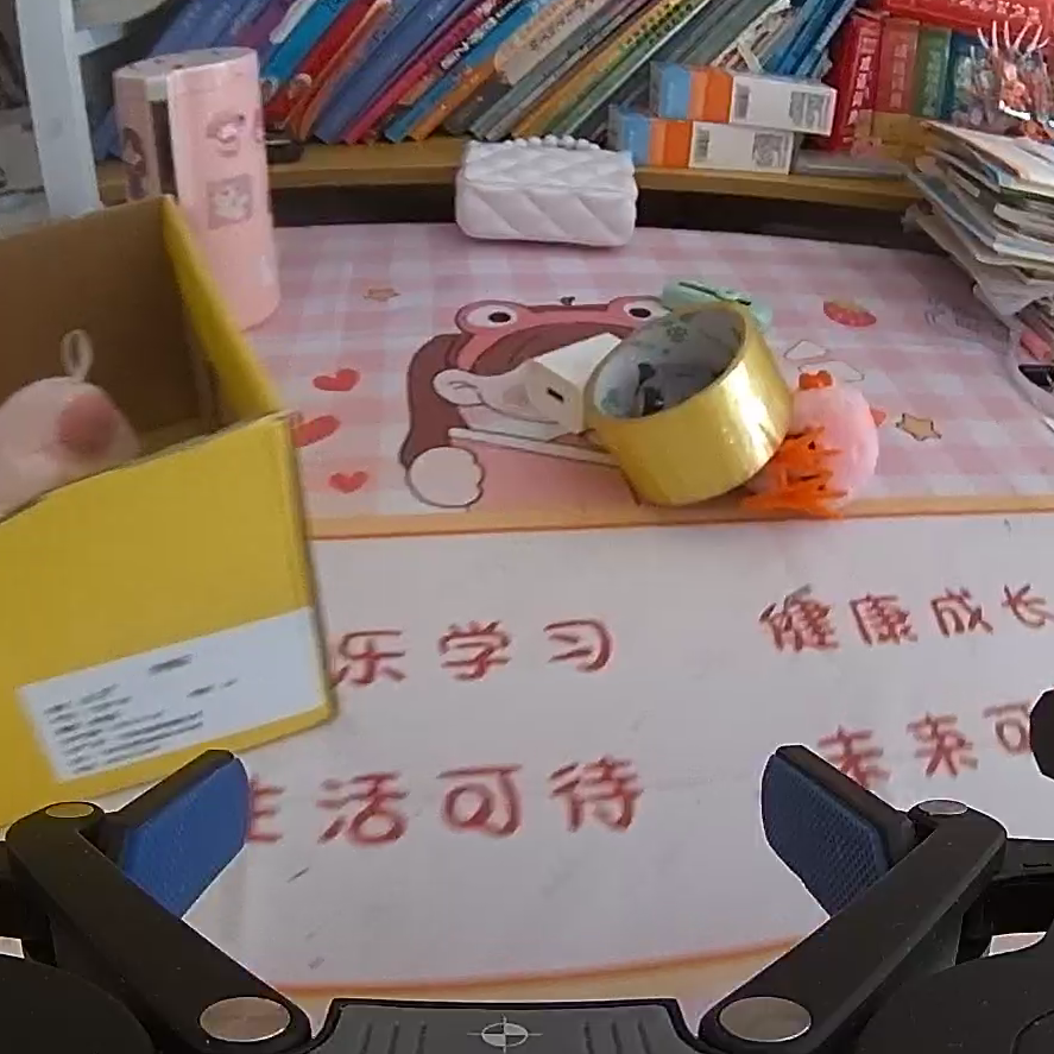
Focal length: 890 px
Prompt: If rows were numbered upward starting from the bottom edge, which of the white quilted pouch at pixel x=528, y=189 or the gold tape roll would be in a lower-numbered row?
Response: the gold tape roll

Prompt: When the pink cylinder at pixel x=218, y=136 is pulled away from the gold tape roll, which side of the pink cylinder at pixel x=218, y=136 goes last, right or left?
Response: right

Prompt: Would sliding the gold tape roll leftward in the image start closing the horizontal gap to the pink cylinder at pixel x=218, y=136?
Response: yes

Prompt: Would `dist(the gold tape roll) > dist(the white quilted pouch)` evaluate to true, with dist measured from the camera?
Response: no

